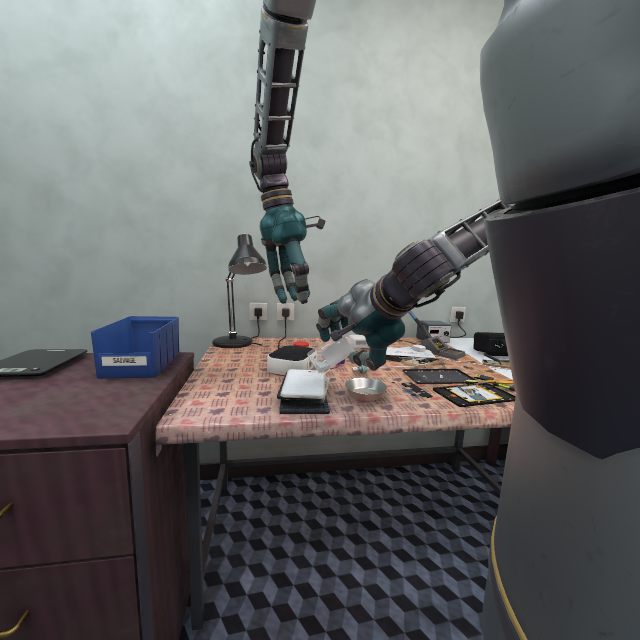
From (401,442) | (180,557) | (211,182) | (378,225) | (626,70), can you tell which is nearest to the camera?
(626,70)

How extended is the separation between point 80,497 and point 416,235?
5.066ft

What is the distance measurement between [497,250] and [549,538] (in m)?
0.20

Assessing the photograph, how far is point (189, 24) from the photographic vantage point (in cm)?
124.5

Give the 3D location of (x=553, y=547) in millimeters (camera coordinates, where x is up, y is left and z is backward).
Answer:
(-149, -153, -204)

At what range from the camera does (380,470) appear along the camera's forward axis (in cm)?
173.2

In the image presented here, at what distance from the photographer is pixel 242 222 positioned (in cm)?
141.2

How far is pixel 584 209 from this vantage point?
5.48 inches

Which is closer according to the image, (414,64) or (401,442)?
(414,64)

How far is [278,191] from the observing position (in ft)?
2.60

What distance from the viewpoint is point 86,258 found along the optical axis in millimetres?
1336

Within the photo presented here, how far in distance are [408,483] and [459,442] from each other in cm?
36.3

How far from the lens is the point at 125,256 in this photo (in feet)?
4.46

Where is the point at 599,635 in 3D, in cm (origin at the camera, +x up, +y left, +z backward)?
(-17.7, -15.7, -17.4)

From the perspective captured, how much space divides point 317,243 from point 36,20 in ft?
4.37

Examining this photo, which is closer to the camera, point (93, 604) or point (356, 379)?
point (93, 604)

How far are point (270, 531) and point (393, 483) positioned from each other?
2.220 ft

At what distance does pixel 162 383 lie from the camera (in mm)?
791

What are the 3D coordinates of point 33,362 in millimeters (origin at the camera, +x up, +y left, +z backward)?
(-116, 784, -851)

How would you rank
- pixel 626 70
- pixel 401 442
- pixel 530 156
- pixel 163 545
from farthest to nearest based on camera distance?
pixel 401 442, pixel 163 545, pixel 530 156, pixel 626 70

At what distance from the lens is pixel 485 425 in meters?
0.79

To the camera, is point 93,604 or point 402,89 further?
point 402,89

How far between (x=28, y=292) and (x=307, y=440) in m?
1.44
